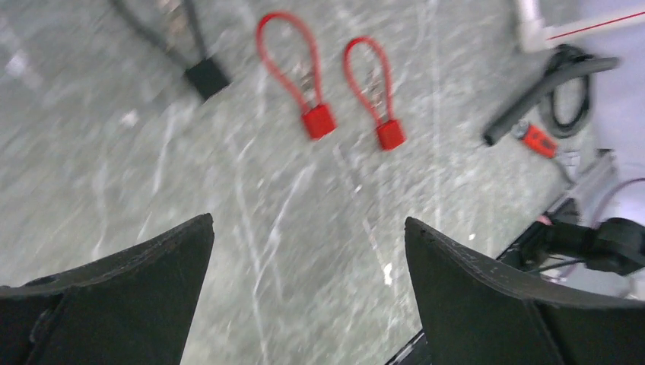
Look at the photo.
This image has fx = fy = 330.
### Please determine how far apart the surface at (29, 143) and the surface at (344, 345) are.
0.400 metres

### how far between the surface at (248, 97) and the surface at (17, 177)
0.204 metres

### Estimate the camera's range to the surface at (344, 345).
0.432 metres

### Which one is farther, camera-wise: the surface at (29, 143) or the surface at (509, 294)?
the surface at (29, 143)

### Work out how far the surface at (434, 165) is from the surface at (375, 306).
0.217 metres

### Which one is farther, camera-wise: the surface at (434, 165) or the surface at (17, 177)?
the surface at (434, 165)

